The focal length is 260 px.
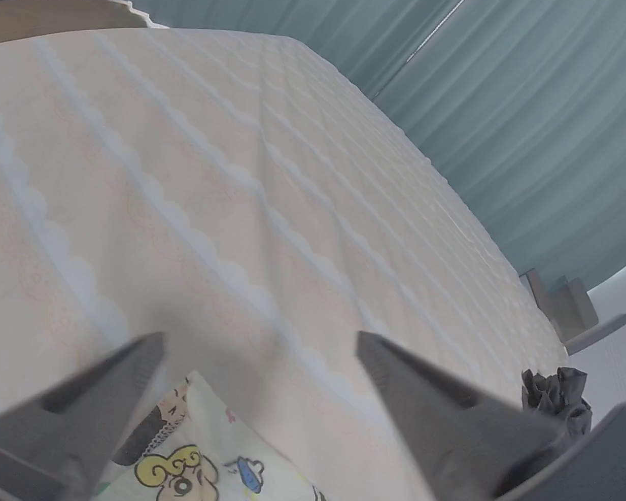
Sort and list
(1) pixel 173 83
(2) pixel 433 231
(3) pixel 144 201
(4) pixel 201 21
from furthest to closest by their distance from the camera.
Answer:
(4) pixel 201 21
(2) pixel 433 231
(1) pixel 173 83
(3) pixel 144 201

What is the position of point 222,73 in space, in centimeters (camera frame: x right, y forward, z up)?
(-11.8, 29.6, 24.3)

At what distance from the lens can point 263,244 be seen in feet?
0.66

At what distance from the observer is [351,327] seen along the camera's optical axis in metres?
0.22

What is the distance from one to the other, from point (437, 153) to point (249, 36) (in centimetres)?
92.6

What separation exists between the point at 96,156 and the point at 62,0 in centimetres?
184.1

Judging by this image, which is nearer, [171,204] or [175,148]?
[171,204]

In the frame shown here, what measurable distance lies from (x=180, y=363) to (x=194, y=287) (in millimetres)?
46

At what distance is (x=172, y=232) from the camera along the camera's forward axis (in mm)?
156

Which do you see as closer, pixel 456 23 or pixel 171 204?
pixel 171 204

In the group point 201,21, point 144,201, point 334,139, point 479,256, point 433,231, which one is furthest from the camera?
point 201,21

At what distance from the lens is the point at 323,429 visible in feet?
0.53

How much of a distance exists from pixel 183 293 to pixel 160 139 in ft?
0.44

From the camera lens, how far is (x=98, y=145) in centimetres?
14.0

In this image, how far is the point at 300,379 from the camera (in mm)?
170

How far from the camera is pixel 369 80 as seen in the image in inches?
37.90

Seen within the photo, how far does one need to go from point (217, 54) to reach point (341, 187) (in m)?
0.29

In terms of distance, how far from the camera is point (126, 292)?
122 millimetres

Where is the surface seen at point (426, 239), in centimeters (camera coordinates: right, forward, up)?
(19.1, 43.8, 1.4)

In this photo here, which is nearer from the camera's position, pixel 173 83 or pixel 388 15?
pixel 173 83

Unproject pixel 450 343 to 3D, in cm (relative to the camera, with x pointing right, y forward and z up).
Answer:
(18.0, 32.9, -12.3)

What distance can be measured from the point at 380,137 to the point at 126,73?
54.0 centimetres

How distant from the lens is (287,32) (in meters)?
0.91
